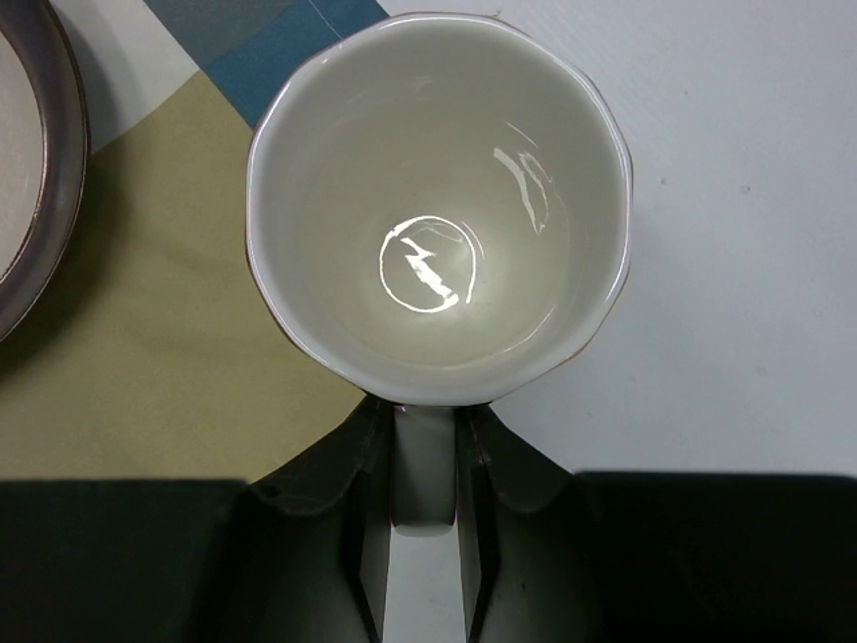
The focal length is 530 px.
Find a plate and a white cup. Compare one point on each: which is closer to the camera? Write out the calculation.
Plate: pixel (43, 106), depth ≈ 21.6 cm
White cup: pixel (438, 173), depth ≈ 14.2 cm
Comparison: 14.2 < 21.6
Closer to the camera: white cup
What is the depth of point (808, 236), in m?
0.244
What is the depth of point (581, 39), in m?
0.245
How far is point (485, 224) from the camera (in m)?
0.146
